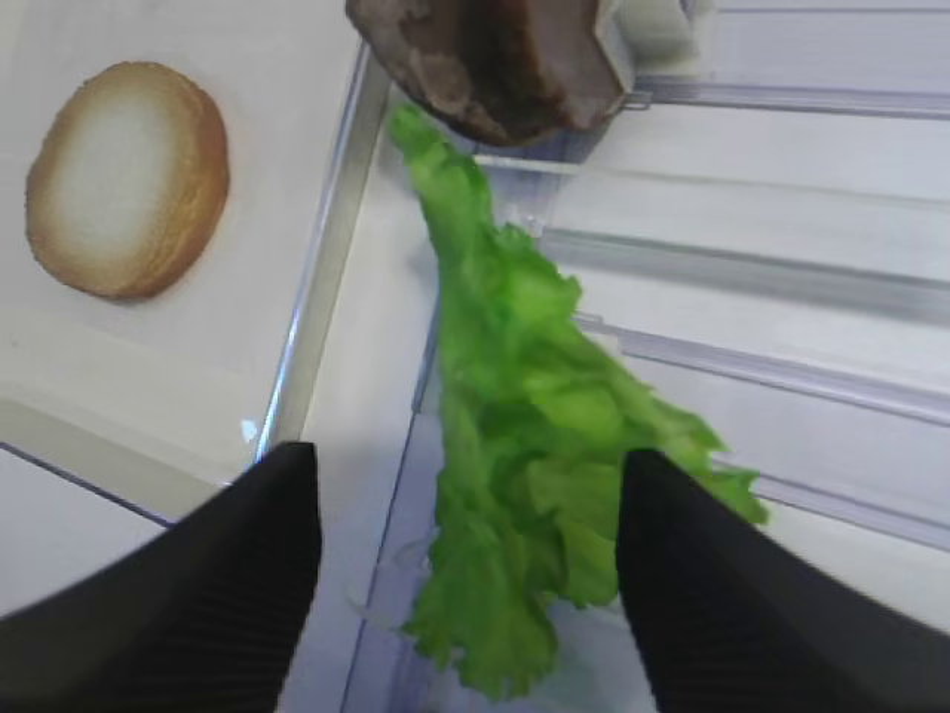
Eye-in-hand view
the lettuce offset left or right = right: 1.2 centimeters
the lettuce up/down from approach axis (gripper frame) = up: 1.1 centimeters
